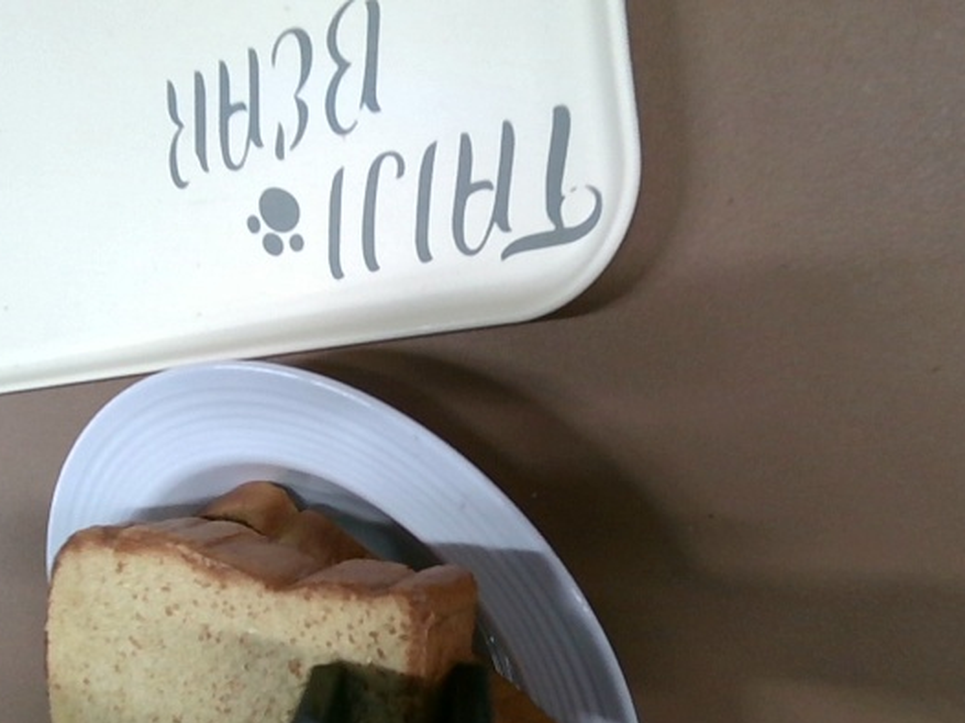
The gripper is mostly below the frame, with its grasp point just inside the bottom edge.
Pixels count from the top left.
Operator: Checking alignment with the plate at pixel (x=191, y=432): does the arm go left or right?
Robot: left
Operator: Am I supposed to move up or down in my camera frame to point at the plate at pixel (x=191, y=432)?
Robot: up
Operator: how far do the fingers have to go forward to get to the plate at pixel (x=191, y=432)
(in centimeters)
Robot: 5.4
